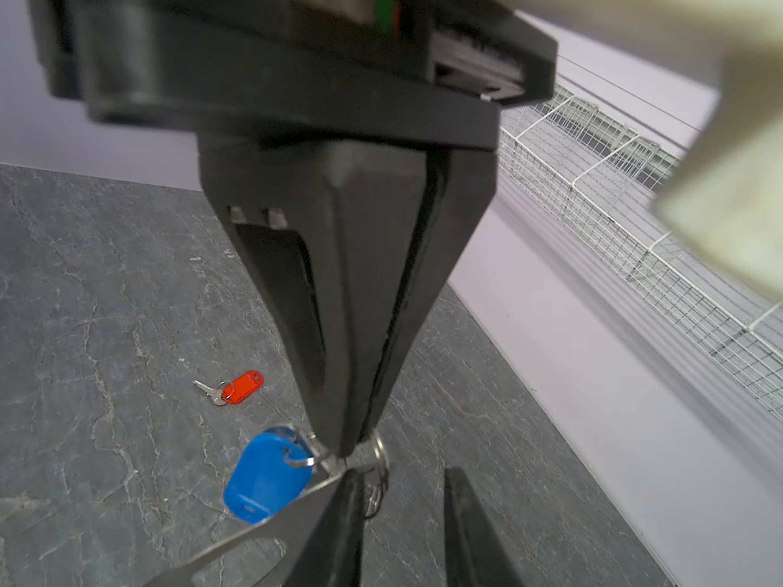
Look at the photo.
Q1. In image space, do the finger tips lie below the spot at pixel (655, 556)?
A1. No.

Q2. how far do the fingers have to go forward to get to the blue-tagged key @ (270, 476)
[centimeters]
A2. 1.3 cm.

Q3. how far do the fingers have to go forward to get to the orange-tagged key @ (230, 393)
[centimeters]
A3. 23.0 cm.

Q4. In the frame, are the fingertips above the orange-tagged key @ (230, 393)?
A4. No.

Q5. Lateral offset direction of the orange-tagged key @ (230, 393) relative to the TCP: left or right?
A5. Left.

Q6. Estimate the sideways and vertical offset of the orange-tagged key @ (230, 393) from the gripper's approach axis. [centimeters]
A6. 17.7 cm to the left; 18.2 cm down.

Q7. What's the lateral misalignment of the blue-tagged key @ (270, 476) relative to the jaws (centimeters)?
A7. 3.9 cm to the left.

